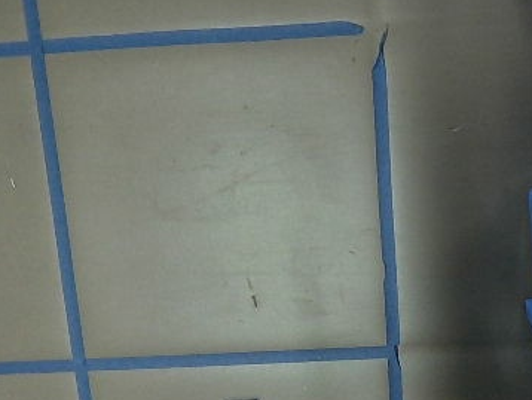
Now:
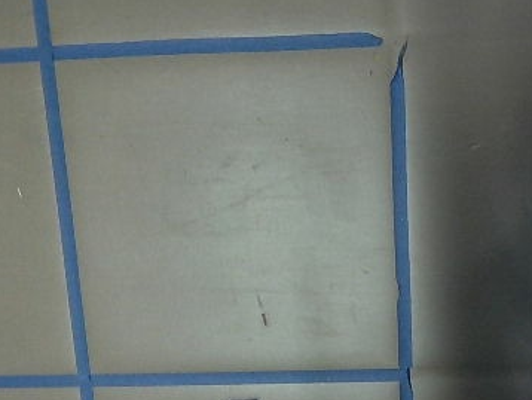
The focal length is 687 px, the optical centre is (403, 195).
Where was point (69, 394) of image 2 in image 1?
[64, 379]
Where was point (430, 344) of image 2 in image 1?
[417, 322]
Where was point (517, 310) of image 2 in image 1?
[500, 286]
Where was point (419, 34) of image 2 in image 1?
[400, 21]
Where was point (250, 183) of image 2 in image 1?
[238, 169]
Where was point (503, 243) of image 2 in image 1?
[485, 222]
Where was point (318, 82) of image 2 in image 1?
[303, 69]
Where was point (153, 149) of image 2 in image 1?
[143, 138]
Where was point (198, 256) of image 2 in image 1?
[189, 241]
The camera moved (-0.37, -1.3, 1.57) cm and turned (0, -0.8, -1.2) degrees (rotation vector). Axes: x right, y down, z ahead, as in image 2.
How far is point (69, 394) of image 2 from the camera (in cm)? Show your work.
In image 1: (64, 379)
Lens distortion: small
With the camera's turn undone = (64, 379) rotated by (0, 0.8, 1.2) degrees = (72, 371)
Disparity in y = 371 - 394 = -23 px
Pixels from centre = 371 - 195 = 176 px
Depth = (focal length * move down - pixels from centre * move ahead) / disparity = (687 * (-1.3) - 176 * 1.57) / (-23) = (-893.1 - 276.32) / (-23) = -1169.42 / (-23) = 50.8 cm
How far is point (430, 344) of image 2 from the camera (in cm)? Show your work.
In image 1: (417, 322)
Lens distortion: small
With the camera's turn undone = (417, 322) rotated by (0, 0.8, 1.2) degrees = (424, 322)
Disparity in y = 322 - 344 = -22 px
Pixels from centre = 322 - 195 = 127 px
Depth = (focal length * move down - pixels from centre * move ahead) / disparity = (687 * (-1.3) - 127 * 1.57) / (-22) = (-893.1 - 199.39) / (-22) = -1092.49 / (-22) = 49.7 cm
